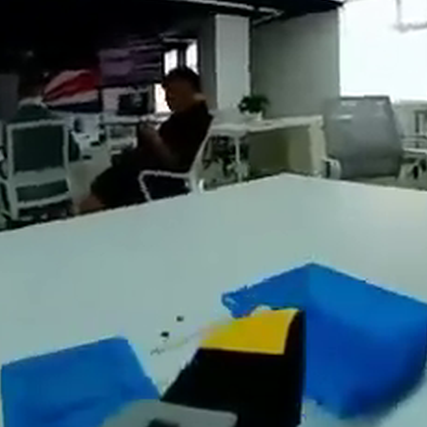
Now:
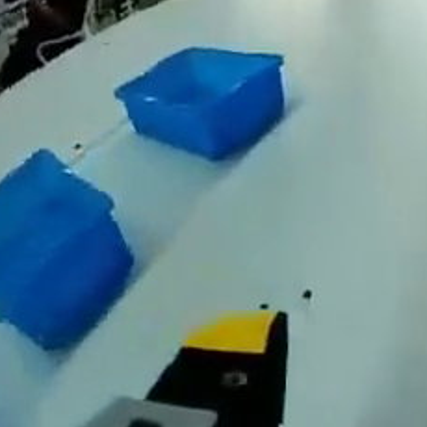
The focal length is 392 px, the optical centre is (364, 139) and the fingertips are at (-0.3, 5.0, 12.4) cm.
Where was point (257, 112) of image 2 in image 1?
[396, 375]
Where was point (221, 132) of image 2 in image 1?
[353, 389]
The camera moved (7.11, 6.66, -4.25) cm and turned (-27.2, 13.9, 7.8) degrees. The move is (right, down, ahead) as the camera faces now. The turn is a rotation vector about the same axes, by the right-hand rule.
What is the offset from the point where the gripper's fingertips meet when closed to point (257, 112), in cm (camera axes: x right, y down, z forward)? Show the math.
Same point in image 1: (396, 375)
Lens distortion: too large to triangulate
Depth ≈ 36.3 cm
Right of the camera ≈ -10.2 cm
Down from the camera ≈ -2.6 cm
Offset = (right, down, depth) - fingertips = (-10.2, -2.6, 36.3) - (-0.3, 5.0, 12.4) = (-9.9, -7.6, 23.9) cm
Would closing now pinch that exact spot? no
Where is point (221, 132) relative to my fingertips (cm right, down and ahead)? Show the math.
Same point in image 1: (353, 389)
Lens distortion: too large to triangulate
Depth ≈ 32.8 cm
Right of the camera ≈ -12.5 cm
Down from the camera ≈ -0.6 cm
Offset = (right, down, depth) - fingertips = (-12.5, -0.6, 32.8) - (-0.3, 5.0, 12.4) = (-12.2, -5.6, 20.4) cm
Would closing now pinch that exact spot? no
